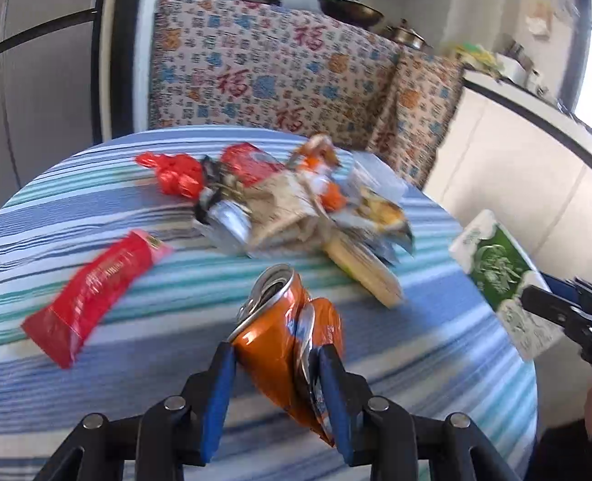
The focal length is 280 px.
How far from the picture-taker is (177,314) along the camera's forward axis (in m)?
0.158

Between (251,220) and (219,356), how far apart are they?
0.423 feet

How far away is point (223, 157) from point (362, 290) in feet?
0.659

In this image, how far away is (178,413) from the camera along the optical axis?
0.206 ft

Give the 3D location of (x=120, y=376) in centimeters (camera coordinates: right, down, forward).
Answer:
(-9.4, 7.1, 11.6)

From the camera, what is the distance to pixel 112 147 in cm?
32.5

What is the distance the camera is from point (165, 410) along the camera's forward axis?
6.3 centimetres

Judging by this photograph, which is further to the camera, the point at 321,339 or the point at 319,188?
the point at 319,188

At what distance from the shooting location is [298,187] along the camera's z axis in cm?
23.2

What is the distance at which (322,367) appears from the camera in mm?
98

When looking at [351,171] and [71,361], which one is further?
[351,171]

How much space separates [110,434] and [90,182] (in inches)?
11.52

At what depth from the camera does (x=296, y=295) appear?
123mm

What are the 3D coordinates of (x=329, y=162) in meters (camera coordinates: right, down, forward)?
(0.042, -0.095, 0.330)

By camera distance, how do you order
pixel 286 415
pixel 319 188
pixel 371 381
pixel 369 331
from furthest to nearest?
pixel 319 188 > pixel 369 331 > pixel 371 381 > pixel 286 415

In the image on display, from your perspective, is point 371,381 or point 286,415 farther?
point 371,381

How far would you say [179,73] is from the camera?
2.456 ft

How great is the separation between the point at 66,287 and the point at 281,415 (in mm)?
136

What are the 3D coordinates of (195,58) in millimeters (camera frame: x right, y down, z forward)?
(-307, -609, 737)

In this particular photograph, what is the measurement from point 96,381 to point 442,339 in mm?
241

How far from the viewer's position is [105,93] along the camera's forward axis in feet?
2.105

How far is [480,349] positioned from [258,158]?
11.43 inches

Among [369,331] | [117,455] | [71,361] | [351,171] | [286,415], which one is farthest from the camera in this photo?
[351,171]
